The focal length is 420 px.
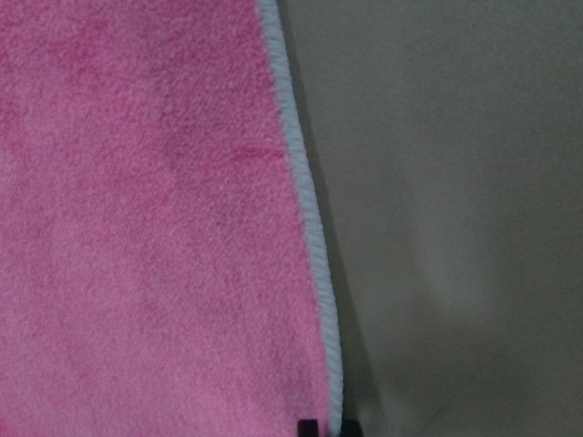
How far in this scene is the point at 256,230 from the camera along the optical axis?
0.154m

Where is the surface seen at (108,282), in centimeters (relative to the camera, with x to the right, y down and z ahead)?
(-7.7, 2.8, 17.7)

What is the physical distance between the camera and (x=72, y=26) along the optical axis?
167 mm

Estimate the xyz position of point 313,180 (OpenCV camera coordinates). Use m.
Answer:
(0.008, -0.013, 0.147)

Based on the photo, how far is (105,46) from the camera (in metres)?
0.163

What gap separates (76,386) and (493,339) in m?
0.178

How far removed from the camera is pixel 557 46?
119 mm

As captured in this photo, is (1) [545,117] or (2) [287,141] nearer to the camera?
(1) [545,117]

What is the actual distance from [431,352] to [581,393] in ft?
0.150

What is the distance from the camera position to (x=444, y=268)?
5.40 inches

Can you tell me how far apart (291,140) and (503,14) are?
0.074 metres

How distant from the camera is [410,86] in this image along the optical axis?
133mm

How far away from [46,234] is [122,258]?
0.041m

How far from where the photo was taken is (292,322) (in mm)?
155

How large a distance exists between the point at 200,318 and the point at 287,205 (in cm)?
5.9

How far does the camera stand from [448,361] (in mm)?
141

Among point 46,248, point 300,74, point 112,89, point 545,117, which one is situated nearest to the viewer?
point 545,117

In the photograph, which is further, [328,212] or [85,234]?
[85,234]

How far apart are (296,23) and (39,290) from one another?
16.0 cm

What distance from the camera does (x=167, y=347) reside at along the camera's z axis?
0.173 m

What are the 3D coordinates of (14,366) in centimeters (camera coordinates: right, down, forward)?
(-13.5, 7.3, 20.3)

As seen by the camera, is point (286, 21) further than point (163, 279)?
No

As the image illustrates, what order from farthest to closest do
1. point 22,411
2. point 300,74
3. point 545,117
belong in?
point 22,411, point 300,74, point 545,117
